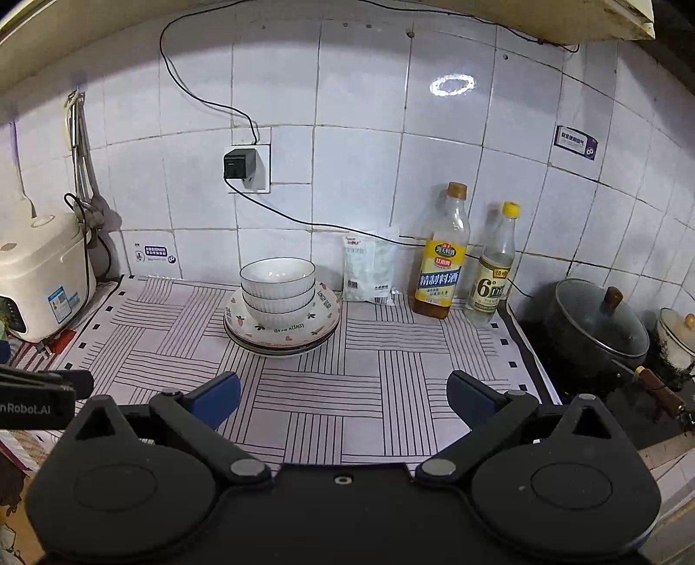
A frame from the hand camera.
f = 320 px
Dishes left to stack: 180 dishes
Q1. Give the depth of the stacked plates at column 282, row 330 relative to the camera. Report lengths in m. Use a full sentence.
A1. The stacked plates at column 282, row 330 has a depth from the camera of 0.472 meters.

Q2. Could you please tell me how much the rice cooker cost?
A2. Sorry, the photo can't show that.

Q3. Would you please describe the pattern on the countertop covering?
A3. It has blocks of dark parallel lines running in different directions on a pale background.

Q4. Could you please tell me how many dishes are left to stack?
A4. 180 dishes.

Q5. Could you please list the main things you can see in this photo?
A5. I can see bowls, plates, two bottles, a white packet, a rice cooker, pots, a wall socket and a black gripper.

